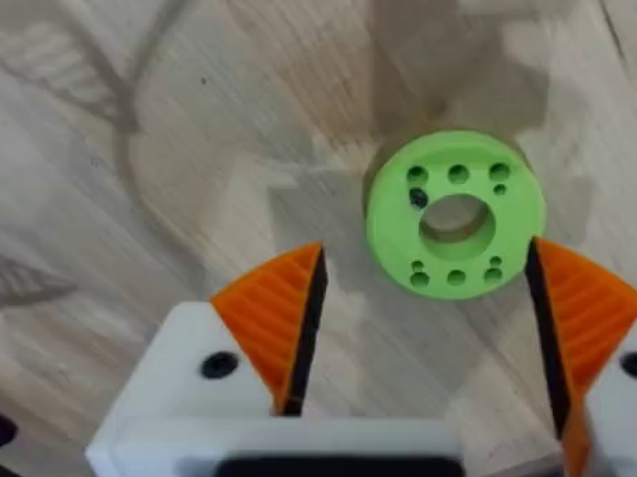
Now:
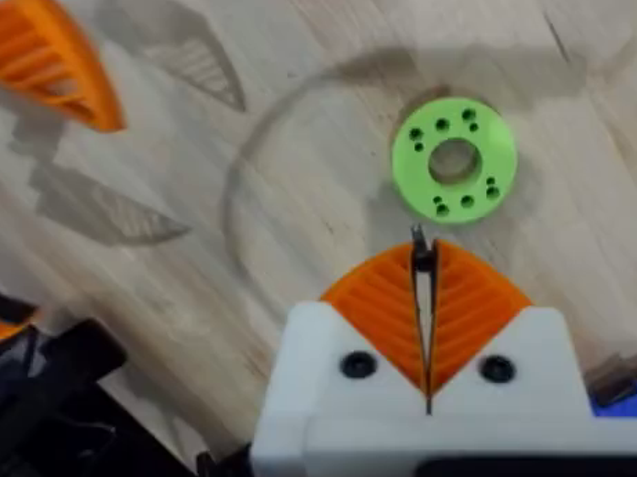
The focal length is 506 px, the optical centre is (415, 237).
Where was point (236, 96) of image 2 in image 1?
[123, 110]
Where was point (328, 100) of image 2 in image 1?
[264, 117]
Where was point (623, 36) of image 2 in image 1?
out of view
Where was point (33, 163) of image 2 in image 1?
out of view
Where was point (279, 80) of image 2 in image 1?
[188, 88]
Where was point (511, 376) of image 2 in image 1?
on the gripper
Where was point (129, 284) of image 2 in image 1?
[3, 351]
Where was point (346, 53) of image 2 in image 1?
[289, 48]
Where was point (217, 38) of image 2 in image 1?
[80, 19]
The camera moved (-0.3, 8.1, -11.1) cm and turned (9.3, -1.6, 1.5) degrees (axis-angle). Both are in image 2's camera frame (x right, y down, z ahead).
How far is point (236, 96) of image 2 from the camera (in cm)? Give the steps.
In image 1: (123, 110)
Lens distortion: small
With the camera's turn undone = (123, 110) rotated by (-9.3, 1.6, -1.5) degrees = (147, 203)
Shift in y = 203 - 96 = 107 px
Pixels from centre = 203 - 237 = -34 px
Depth = (focal length * move down - pixels from centre * move ahead) / shift = (506 * 8.1 - (-34) * (-11.1)) / 107 = (4098.6 - 377.4) / 107 = 3721.2 / 107 = 34.8 cm
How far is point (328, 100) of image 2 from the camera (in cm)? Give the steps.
In image 1: (264, 117)
Lens distortion: small
With the camera's turn undone = (264, 117) rotated by (-9.3, 1.6, -1.5) degrees = (281, 205)
Shift in y = 205 - 100 = 105 px
Pixels from centre = 205 - 237 = -32 px
Depth = (focal length * move down - pixels from centre * move ahead) / shift = (506 * 8.1 - (-32) * (-11.1)) / 105 = (4098.6 - 355.2) / 105 = 3743.4 / 105 = 35.7 cm
